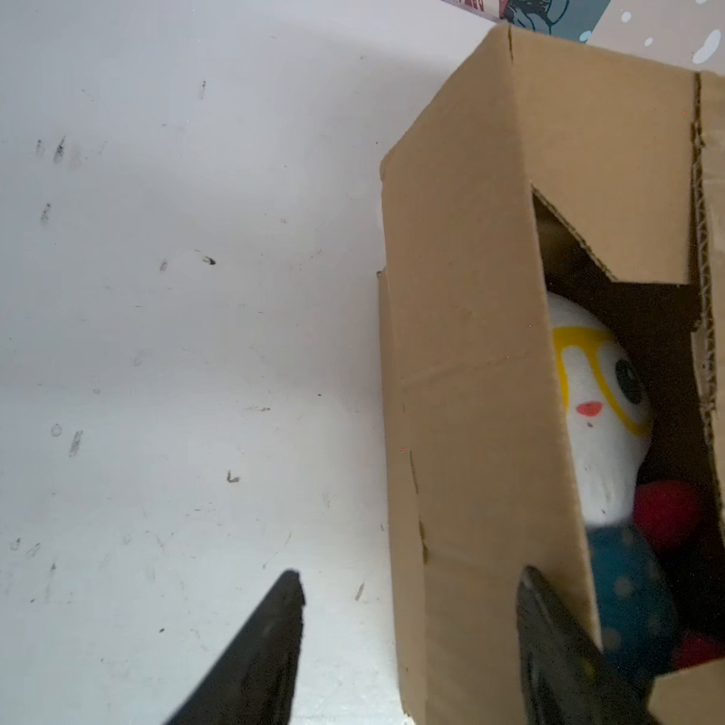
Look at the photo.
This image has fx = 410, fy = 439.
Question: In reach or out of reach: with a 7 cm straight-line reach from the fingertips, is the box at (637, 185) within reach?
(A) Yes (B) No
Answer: B

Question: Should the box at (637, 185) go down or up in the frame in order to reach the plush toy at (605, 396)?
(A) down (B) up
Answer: A

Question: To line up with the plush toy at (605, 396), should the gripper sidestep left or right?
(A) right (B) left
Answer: A

